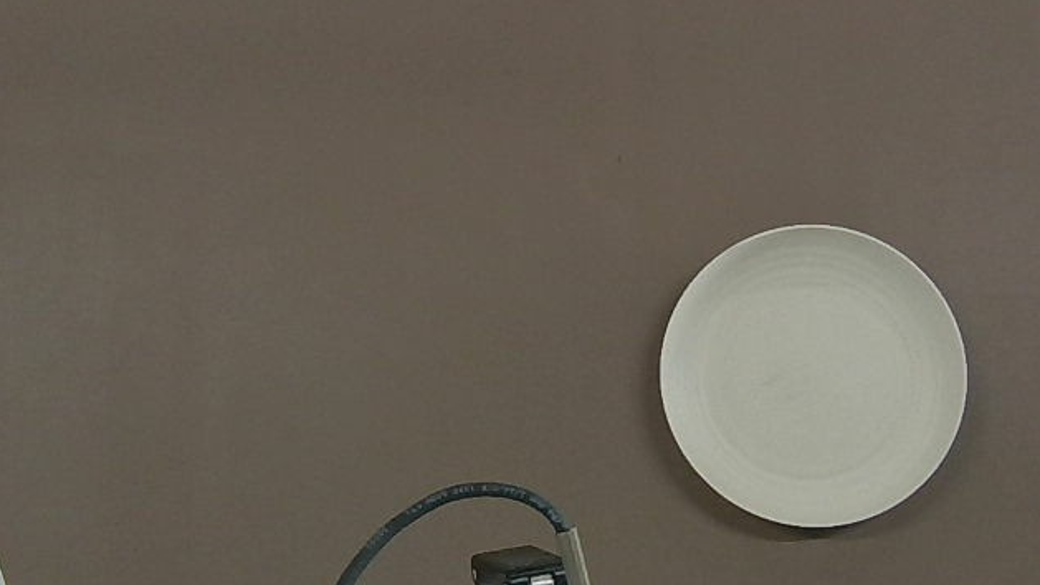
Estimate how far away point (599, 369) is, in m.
0.859
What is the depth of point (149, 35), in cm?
88.7
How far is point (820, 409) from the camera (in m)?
0.848
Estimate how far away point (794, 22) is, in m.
0.889
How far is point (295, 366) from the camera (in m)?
0.865
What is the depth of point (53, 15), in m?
0.886
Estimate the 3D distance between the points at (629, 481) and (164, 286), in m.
0.388
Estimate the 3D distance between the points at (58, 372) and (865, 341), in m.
0.609
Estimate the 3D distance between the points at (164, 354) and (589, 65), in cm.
39.5
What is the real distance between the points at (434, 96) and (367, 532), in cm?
34.2
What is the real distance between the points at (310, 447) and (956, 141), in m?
0.551
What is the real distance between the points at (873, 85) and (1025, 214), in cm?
15.5
